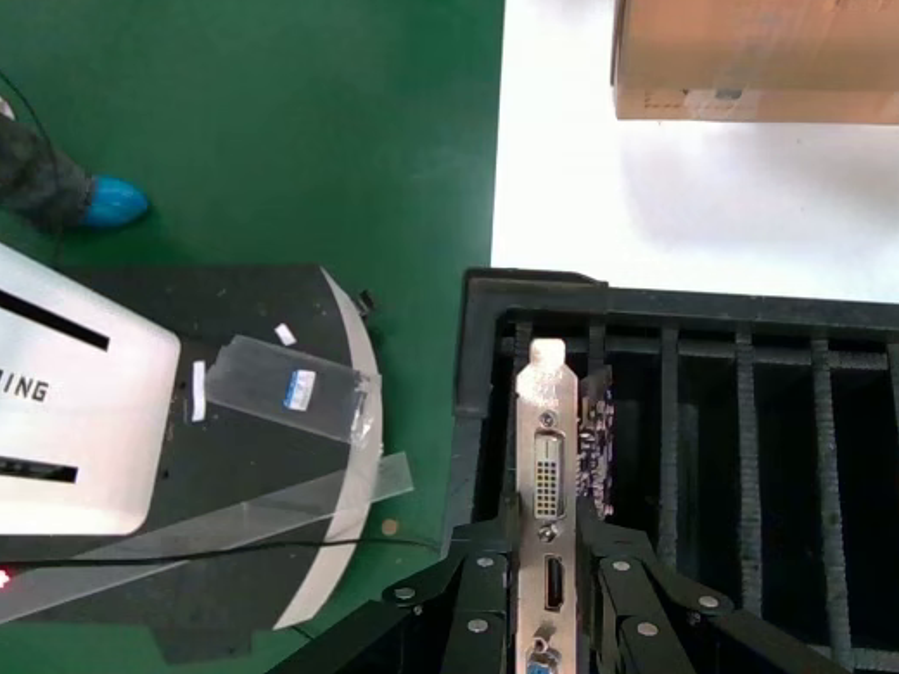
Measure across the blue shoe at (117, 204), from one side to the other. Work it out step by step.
Real size ≈ 9.7 cm
Edge pixels: (110, 228), (124, 182)
Apparent size = √((124 - 110)² + (228 - 182)²) = 48 px
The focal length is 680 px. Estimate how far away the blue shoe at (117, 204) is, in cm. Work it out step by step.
Depth = focal length · real size / apparent size = 680 · 9.7 / 48 = 137.4 cm
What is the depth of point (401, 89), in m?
1.422
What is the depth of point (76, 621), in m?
0.870
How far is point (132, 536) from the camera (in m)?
0.898
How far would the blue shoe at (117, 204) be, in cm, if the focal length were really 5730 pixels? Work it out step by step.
Depth = focal length · real size / apparent size = 5730 · 9.7 / 48 = 1157.9 cm
